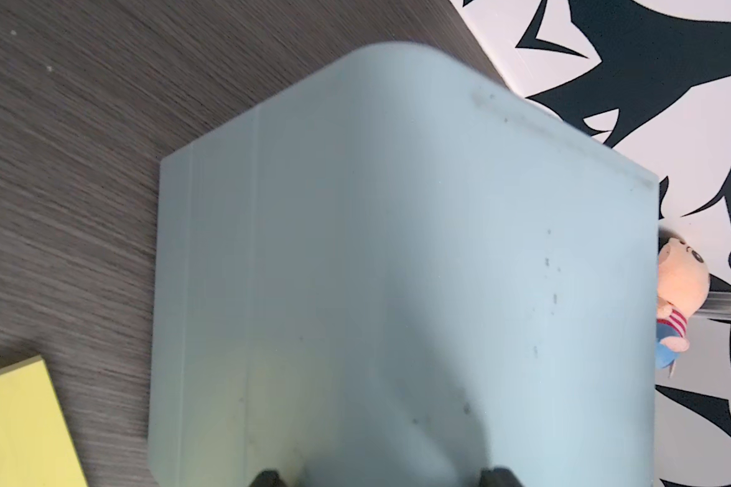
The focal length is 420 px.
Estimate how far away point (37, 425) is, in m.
0.163
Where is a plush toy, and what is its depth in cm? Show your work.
Position in the image: (682, 290)
Edges: (681, 352), (684, 242)
Apparent span = √((684 − 681)² + (352 − 242)²) = 110 px
Actual span ≈ 13.9 cm
Depth = focal length × actual span / apparent span = 420 × 13.9 / 110 = 53.1 cm
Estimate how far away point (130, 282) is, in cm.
19.1
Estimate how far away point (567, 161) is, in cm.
11.8
